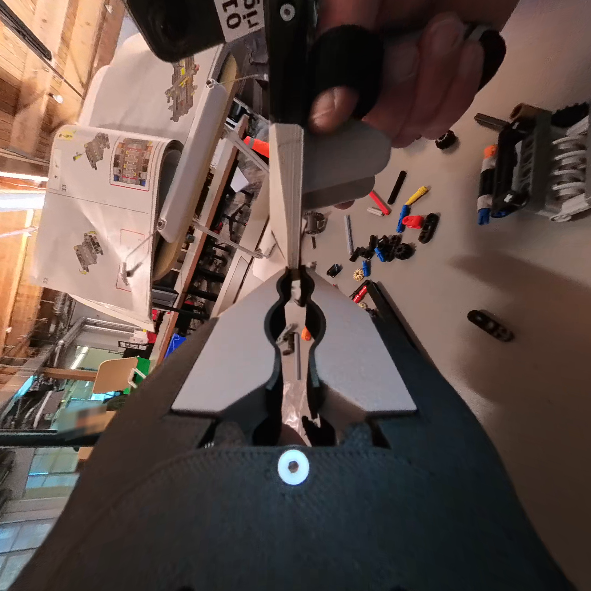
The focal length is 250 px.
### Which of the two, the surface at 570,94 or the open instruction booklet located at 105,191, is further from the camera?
the open instruction booklet located at 105,191

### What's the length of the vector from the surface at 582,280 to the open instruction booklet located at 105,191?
45.2 cm

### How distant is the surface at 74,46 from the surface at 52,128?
145.4 cm

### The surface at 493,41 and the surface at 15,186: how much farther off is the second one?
344.1 cm

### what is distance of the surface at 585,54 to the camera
13.9 cm

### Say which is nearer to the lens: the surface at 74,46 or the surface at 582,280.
the surface at 582,280

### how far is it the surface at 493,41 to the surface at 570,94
5.9 cm

